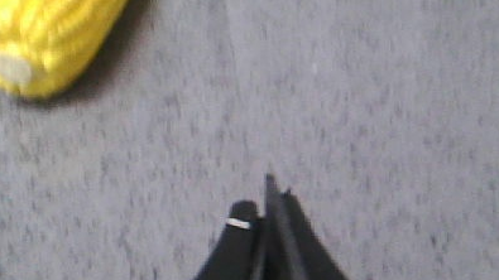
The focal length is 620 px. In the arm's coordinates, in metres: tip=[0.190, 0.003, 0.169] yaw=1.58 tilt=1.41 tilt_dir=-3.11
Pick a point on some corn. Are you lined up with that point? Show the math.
Corn: pixel (58, 5)
Where the gripper would land, going straight down: below the picture
Error right in the picture: about -0.093 m
Error up in the picture: about 0.171 m
Picture right, in the arm's axes = (cos(yaw), sin(yaw)) = (cos(1.58), sin(1.58)) = (-0.009, 1.000)
Picture up, in the arm's axes = (-sin(yaw), cos(yaw)) = (-1.000, -0.009)
Move = error right * picture right + error up * picture up = -0.093 * (-0.009, 1.000) + 0.171 * (-1.000, -0.009) = (-0.170, -0.095) m
Target = tip + move = (0.190, 0.003) + (-0.170, -0.095) = (0.020, -0.092) m
Distance to move = sqrt((-0.170)^2 + (-0.095)^2) = 0.195 m
Lined up (within 0.02 m)? 0.195 >= 0.02, so no
